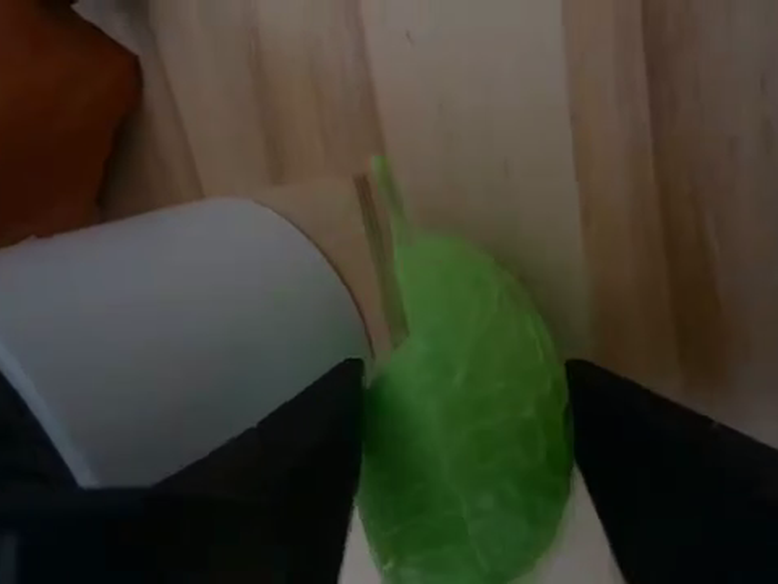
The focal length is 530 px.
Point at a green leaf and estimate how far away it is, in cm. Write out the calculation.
Location: (464, 373)
Opposite edges: (378, 371), (566, 381)
Size in pixels = sqrt((566 - 378)^2 + (381 - 371)^2) = 188 px
Real size: about 3.5 cm
Depth = focal length * real size / size in pixels = 530 * 3.5 / 188 = 9.9 cm
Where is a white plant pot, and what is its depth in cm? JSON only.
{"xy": [125, 339], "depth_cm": 10.0}
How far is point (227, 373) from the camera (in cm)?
11.0
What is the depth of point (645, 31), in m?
0.09
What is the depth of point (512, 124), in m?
0.10
